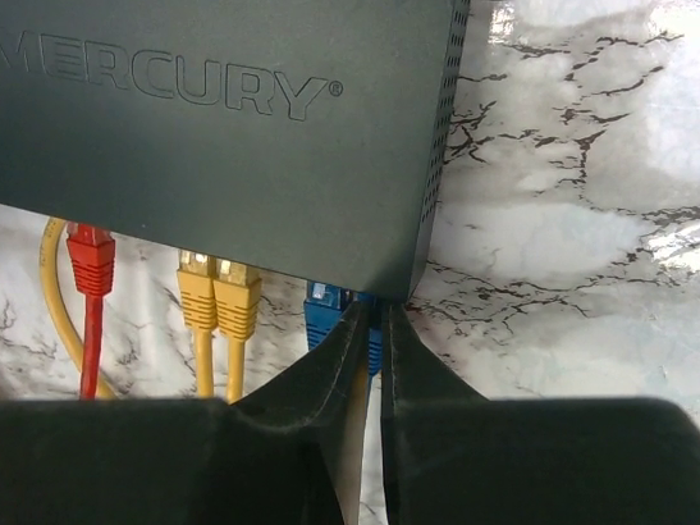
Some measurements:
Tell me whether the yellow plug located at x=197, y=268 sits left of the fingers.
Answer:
Yes.
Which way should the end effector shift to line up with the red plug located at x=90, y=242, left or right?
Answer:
The red plug located at x=90, y=242? left.
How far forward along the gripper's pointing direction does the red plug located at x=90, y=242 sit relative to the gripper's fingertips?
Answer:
Around 33 millimeters forward.
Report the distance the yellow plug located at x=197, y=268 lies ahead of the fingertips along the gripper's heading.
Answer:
Roughly 19 millimeters.
